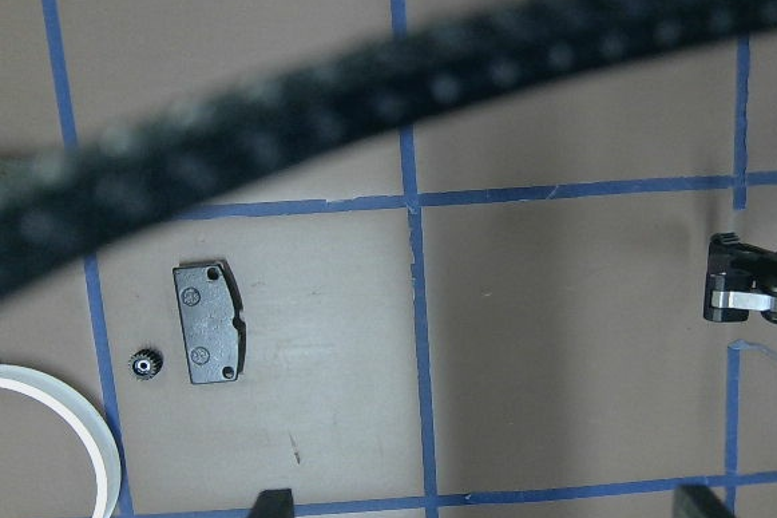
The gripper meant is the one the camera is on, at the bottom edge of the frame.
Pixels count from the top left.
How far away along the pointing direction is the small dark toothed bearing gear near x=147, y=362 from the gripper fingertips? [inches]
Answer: 11.7 inches.
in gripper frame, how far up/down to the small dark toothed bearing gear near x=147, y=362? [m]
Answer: Down 0.040 metres.
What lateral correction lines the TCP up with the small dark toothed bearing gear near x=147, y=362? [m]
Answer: Left 0.226 metres.
